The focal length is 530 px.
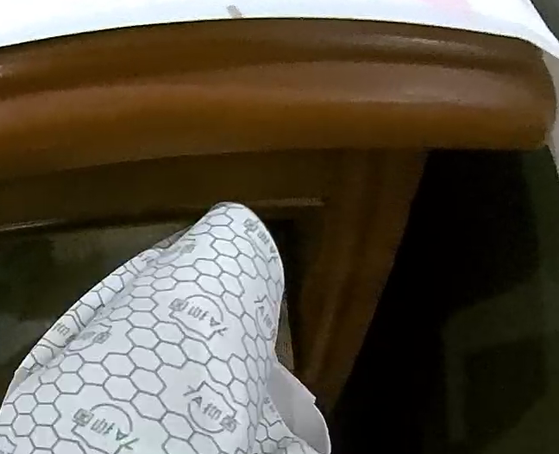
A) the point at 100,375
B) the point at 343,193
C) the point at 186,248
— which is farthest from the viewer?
the point at 343,193

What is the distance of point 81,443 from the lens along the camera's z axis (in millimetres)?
73

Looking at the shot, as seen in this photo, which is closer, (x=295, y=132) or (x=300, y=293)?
(x=295, y=132)

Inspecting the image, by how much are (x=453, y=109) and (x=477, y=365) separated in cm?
26.8

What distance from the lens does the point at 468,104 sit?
0.100m

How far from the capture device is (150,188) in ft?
0.510

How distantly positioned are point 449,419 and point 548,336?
14.8 cm

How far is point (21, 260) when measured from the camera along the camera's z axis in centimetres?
31.1

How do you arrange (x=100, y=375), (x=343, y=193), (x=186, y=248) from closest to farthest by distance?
(x=100, y=375) < (x=186, y=248) < (x=343, y=193)

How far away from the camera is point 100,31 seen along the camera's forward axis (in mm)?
87

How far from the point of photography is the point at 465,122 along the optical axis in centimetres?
10.2

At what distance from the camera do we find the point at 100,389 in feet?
0.264

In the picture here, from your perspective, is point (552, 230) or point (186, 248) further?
point (552, 230)

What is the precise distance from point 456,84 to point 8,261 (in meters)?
0.301

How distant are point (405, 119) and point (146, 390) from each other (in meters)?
0.070

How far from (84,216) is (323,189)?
0.075 meters

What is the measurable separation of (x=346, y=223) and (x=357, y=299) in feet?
0.167

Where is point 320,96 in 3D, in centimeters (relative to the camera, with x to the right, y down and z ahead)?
(0.9, -2.4, 9.8)

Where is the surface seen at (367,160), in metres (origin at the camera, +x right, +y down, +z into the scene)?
(0.026, -0.020, 0.155)

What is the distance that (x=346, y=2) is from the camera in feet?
0.306

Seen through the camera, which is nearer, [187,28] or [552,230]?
[187,28]

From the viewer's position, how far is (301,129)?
0.332ft

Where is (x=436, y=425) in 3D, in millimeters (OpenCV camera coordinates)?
(130, 144, 384)
